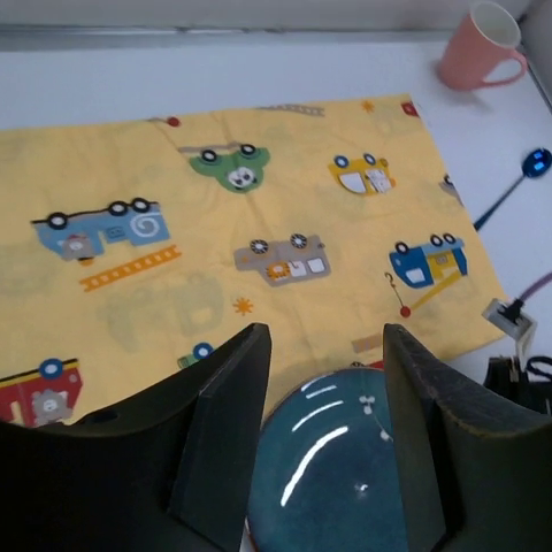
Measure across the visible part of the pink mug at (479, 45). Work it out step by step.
Physical size ≈ 10.6 cm
Opposite edges: (443, 53), (520, 37)
Apparent size = √((520 − 443)² + (53 − 37)²) = 79 px
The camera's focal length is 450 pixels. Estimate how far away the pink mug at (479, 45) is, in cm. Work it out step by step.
Depth = focal length × physical size ÷ apparent size = 450 × 10.6 ÷ 79 = 60.4 cm
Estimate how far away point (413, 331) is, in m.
0.52
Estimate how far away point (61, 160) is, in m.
0.45
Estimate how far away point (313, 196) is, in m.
0.54
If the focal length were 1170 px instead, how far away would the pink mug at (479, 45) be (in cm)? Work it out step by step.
Depth = focal length × physical size ÷ apparent size = 1170 × 10.6 ÷ 79 = 157.0 cm
